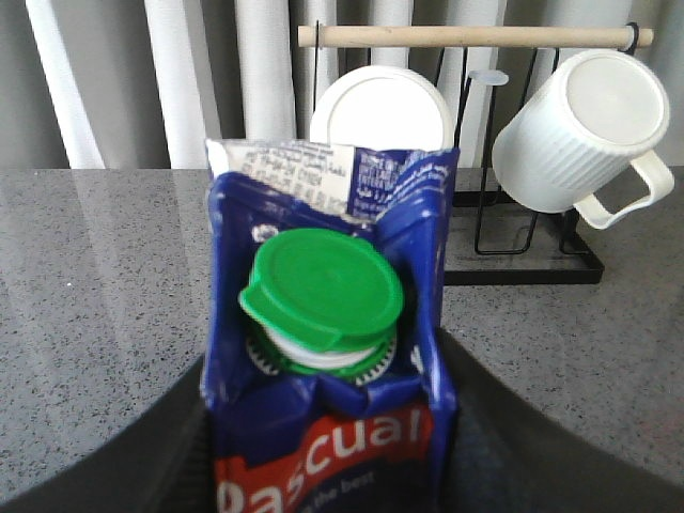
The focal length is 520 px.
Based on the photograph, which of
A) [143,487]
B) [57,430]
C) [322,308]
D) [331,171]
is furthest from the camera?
[57,430]

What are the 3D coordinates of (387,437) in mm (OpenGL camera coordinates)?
(8, -38, -97)

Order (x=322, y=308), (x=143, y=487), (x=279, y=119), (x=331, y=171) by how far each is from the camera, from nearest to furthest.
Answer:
(x=143, y=487), (x=322, y=308), (x=331, y=171), (x=279, y=119)

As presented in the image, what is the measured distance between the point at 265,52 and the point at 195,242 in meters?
0.188

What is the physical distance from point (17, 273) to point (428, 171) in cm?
40.4

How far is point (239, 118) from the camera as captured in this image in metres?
0.567

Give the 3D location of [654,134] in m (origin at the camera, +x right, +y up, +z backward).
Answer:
(0.184, 0.058, -0.312)

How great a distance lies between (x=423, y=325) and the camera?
100 millimetres

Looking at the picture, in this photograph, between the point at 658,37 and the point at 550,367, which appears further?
the point at 658,37

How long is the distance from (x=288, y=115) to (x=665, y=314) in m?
0.368

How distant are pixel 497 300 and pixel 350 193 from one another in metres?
0.288

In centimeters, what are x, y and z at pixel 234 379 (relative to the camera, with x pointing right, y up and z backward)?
(-1.9, -2.6, -9.1)

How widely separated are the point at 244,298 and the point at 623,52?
369 mm

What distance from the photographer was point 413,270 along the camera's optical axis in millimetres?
107

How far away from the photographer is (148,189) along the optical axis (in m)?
0.525

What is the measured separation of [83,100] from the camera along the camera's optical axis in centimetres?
51.5

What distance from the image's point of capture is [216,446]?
0.283 feet

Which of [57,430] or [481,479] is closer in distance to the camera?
[481,479]

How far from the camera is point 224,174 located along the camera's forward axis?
0.114 metres

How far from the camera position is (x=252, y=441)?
0.287ft

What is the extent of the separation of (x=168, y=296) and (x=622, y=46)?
36.3 centimetres

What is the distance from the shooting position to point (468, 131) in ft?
1.623
